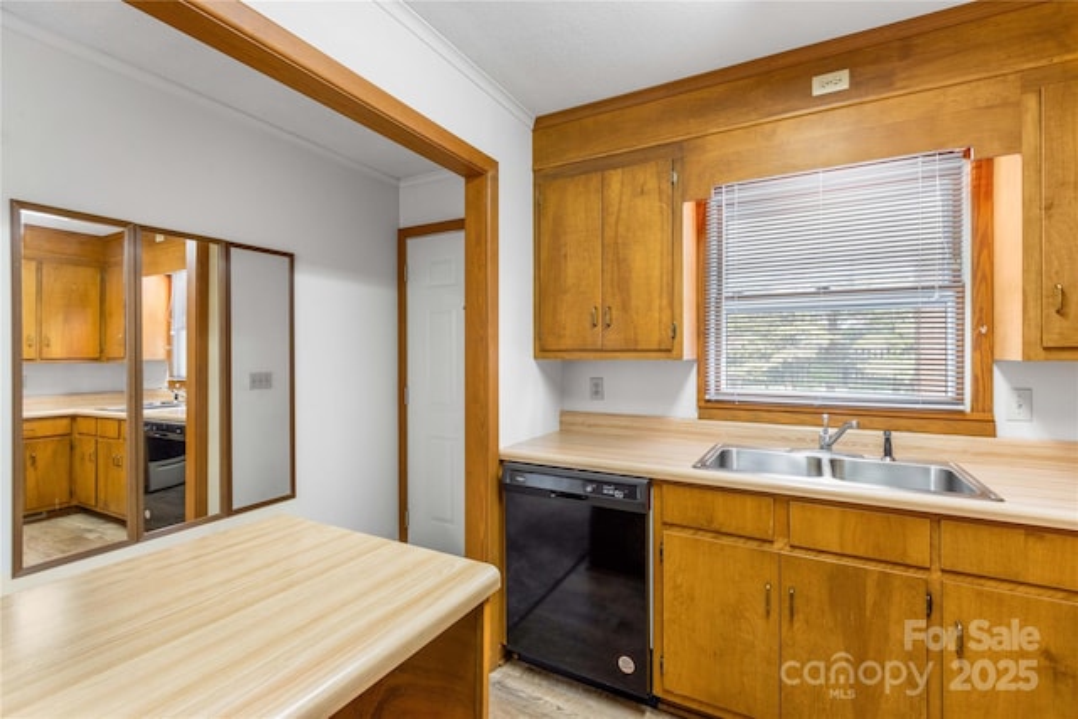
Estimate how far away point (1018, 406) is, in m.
1.98
